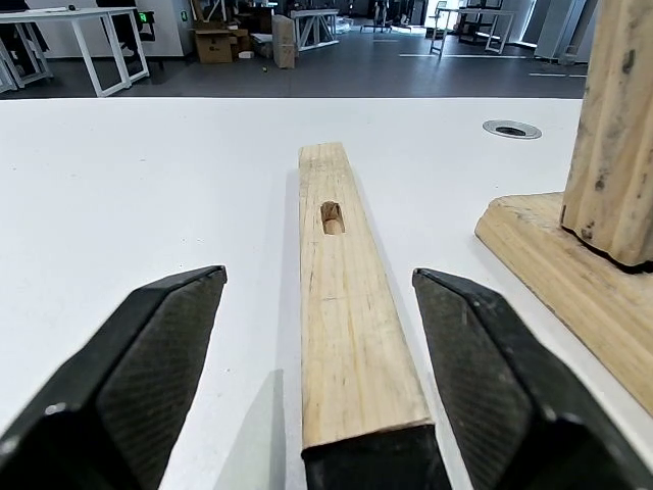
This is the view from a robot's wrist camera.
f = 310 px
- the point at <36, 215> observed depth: 0.196 metres
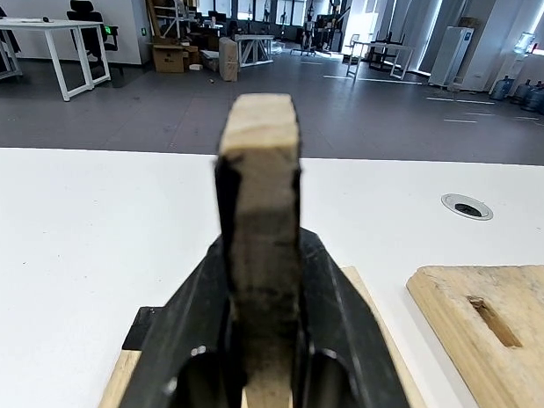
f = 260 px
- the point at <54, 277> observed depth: 0.201 metres
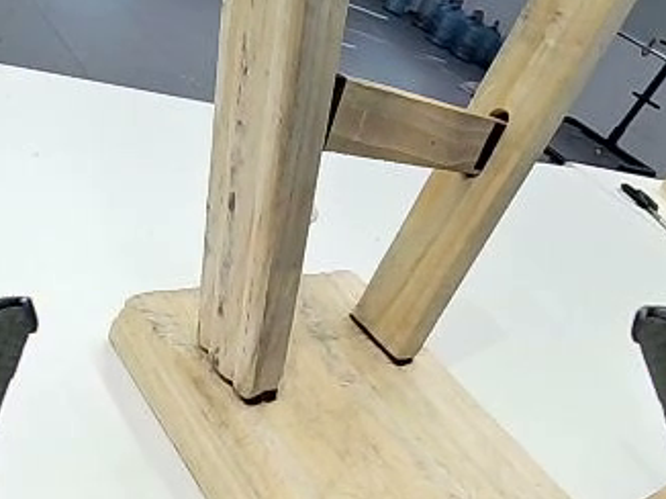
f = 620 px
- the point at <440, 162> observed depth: 0.249 metres
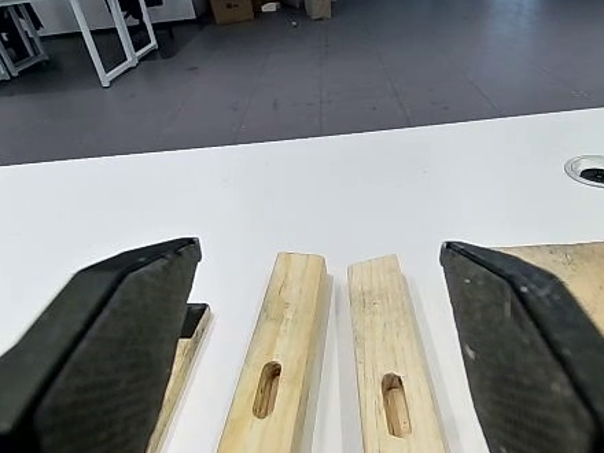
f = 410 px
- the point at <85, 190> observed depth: 0.468 metres
